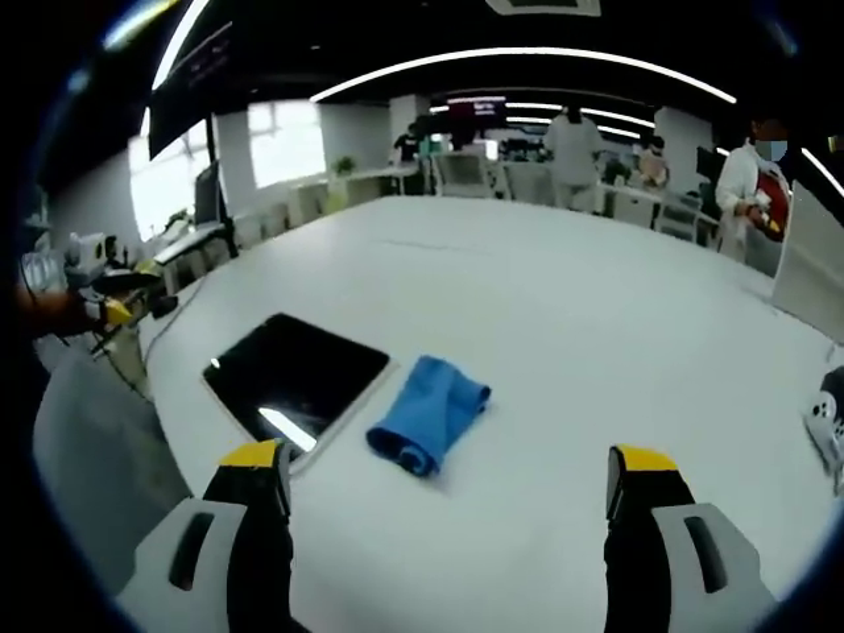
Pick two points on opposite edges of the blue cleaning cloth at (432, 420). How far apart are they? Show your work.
True span ≈ 5.8 cm
Edges: (399, 396), (458, 438)
Span in the image = sqrt((458 - 399)^2 + (438 - 396)^2) = 72 px
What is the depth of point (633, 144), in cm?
379.7
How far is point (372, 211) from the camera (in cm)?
98.5
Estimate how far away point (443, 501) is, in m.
0.164
